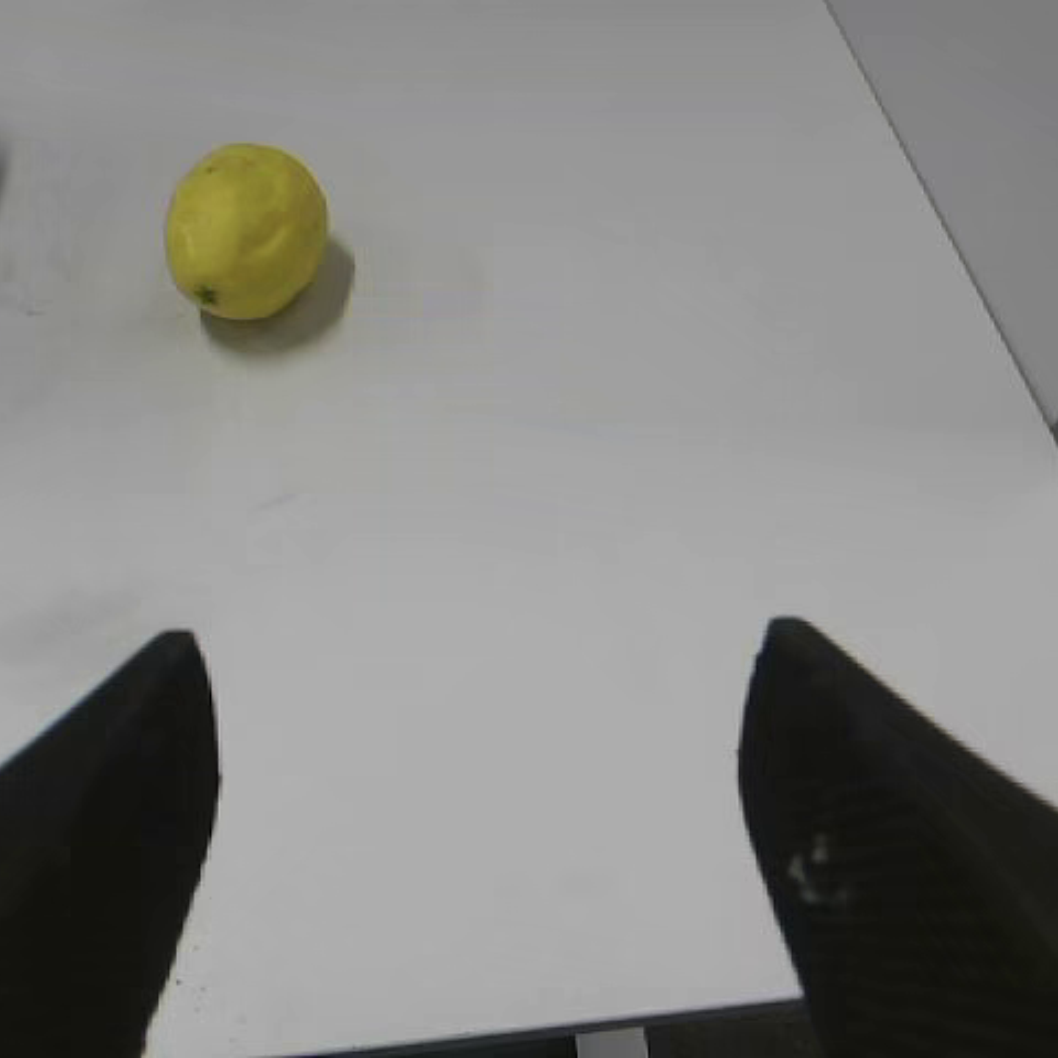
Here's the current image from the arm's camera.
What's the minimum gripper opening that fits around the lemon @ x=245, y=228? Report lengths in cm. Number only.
6

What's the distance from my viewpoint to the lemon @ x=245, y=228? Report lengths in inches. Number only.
15

